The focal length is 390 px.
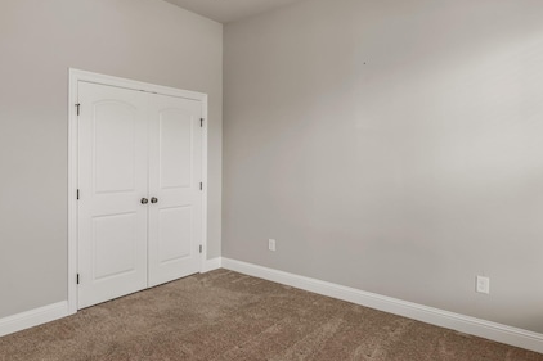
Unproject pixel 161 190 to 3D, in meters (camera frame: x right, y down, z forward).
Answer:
(-1.18, 0.11, 4.01)

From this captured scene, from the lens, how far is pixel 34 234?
2.89 meters

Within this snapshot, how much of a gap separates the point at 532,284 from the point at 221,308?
7.71 ft

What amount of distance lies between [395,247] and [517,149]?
119cm

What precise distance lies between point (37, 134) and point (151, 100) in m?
1.21

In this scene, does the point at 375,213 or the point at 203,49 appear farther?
the point at 203,49

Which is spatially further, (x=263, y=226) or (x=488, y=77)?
(x=263, y=226)

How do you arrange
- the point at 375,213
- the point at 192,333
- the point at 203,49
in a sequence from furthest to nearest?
1. the point at 203,49
2. the point at 375,213
3. the point at 192,333

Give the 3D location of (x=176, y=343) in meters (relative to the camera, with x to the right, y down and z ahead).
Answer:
(-0.70, 1.18, 2.80)

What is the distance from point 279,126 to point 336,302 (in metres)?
1.84

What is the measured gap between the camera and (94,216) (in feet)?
11.0

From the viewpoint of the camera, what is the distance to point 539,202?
3.05m

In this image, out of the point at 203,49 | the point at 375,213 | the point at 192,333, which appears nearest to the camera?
the point at 192,333

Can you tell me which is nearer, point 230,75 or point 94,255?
point 94,255

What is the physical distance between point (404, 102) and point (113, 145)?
2.63 m

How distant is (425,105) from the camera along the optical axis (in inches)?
134

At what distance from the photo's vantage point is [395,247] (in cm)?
362

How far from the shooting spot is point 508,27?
3077 mm

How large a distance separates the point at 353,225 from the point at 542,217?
1.39 m

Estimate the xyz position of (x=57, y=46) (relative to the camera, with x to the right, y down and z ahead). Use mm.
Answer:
(-1768, -1104, 2960)

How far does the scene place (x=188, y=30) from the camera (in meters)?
4.19

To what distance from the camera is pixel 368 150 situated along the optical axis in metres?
3.71

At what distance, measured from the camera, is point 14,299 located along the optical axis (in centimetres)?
280
